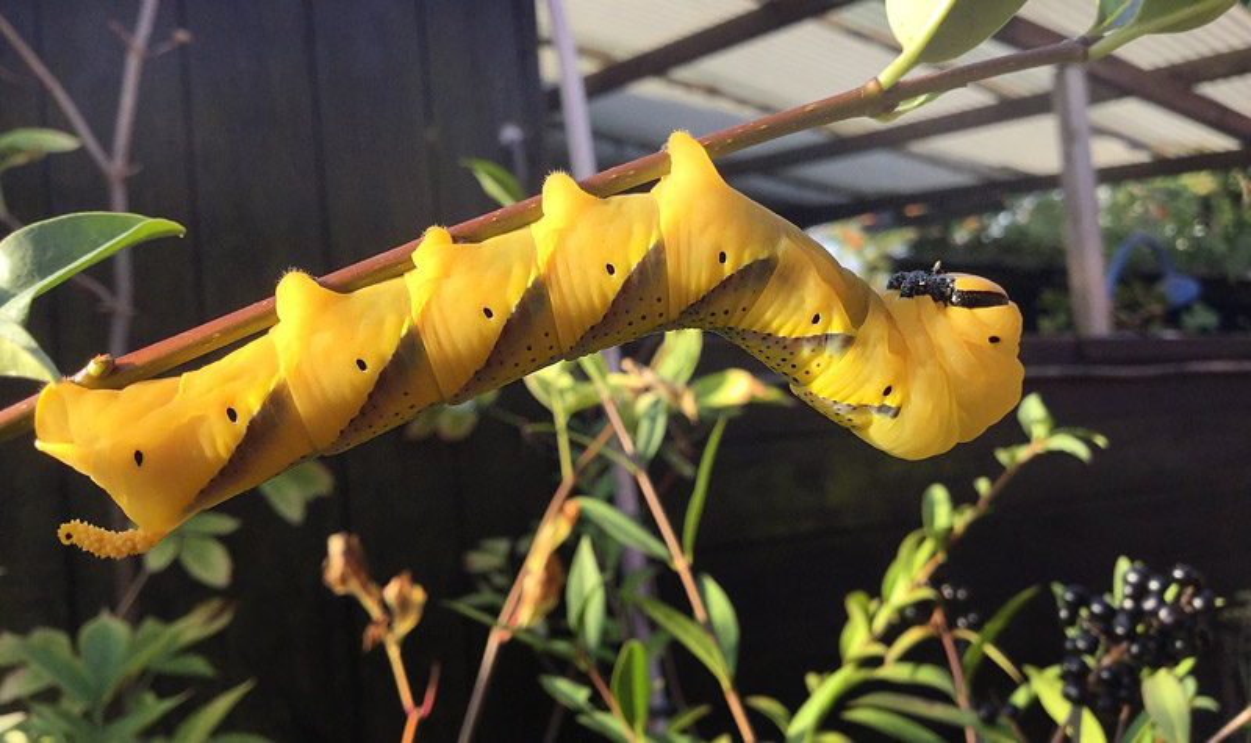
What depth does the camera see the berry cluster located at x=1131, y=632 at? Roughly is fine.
30cm.
